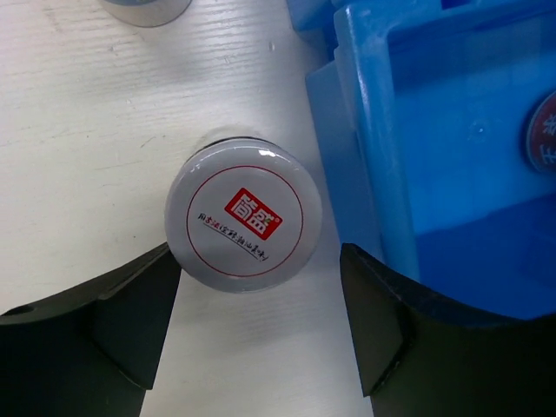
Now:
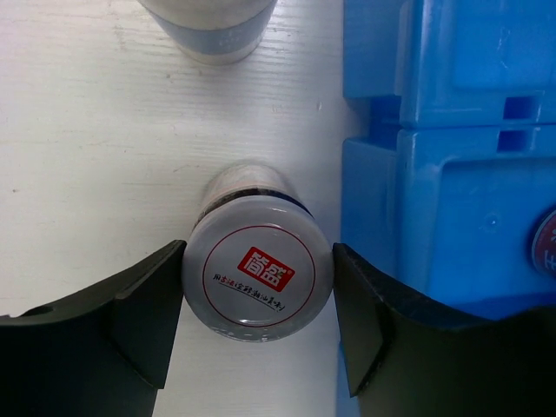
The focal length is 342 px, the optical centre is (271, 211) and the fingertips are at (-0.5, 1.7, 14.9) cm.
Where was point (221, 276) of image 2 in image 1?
[207, 216]
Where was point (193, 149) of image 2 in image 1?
[155, 120]
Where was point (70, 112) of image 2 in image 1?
[23, 108]
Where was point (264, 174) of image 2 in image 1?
[235, 130]
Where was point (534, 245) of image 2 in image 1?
[528, 142]
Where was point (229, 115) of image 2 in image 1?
[184, 77]
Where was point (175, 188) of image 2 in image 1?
[148, 163]
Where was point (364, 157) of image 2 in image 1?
[323, 80]
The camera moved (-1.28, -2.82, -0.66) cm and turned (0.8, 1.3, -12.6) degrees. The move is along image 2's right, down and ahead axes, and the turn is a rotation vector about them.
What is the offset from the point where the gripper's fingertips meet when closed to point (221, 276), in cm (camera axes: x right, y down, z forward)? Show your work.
Match in image 1: (207, 216)
Lens distortion: small
With the camera's turn undone = (207, 216) rotated by (-0.8, -1.3, 12.6) degrees = (199, 206)
Shift in y = 206 - 276 = -70 px
Pixels from centre = 206 - 211 = -5 px
Depth = (focal length × move down - pixels from centre × move ahead) / shift = (342 × (-2.82) - (-5) × (-0.66)) / (-70) = (-964.44 - 3.3) / (-70) = -967.74 / (-70) = 13.8 cm
Right of the camera = (x - centre x) × depth / focal length = (221 - 271) × 13.8 / 342 = -2.0 cm
Down from the camera = (y - centre y) × depth / focal length = (276 - 211) × 13.8 / 342 = 2.6 cm
From the fingertips = (right, down, depth) - fingertips = (-2.0, 2.6, 13.8) - (-0.5, 1.7, 14.9) = (-1.5, 0.9, -1.1) cm
Between the fingers? yes
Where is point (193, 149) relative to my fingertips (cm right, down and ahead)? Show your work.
Match in image 1: (155, 120)
Lens distortion: small
With the camera's turn undone = (155, 120) rotated by (-0.8, -1.3, 12.6) degrees = (169, 100)
Shift in y = 100 - 149 = -49 px
Pixels from centre = 100 - 211 = -111 px
Depth = (focal length × move down - pixels from centre × move ahead) / shift = (342 × (-2.82) - (-111) × (-0.66)) / (-49) = (-964.44 - 73.26) / (-49) = -1037.7 / (-49) = 21.2 cm
Right of the camera = (x - centre x) × depth / focal length = (193 - 271) × 21.2 / 342 = -4.8 cm
Down from the camera = (y - centre y) × depth / focal length = (149 - 211) × 21.2 / 342 = -3.8 cm
From the fingertips = (right, down, depth) - fingertips = (-4.8, -3.8, 21.2) - (-0.5, 1.7, 14.9) = (-4.3, -5.5, 6.3) cm
Between the fingers? no
